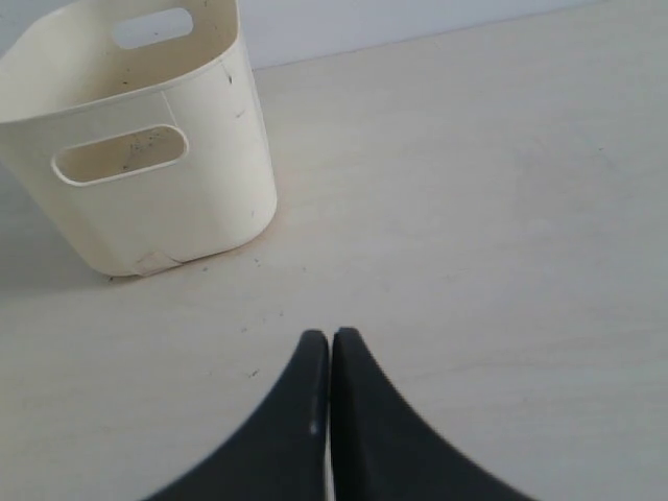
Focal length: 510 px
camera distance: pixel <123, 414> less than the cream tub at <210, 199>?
Yes
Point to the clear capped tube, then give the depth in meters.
There isn't a clear capped tube in this view.
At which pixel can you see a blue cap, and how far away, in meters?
No blue cap in view, so I can't say.
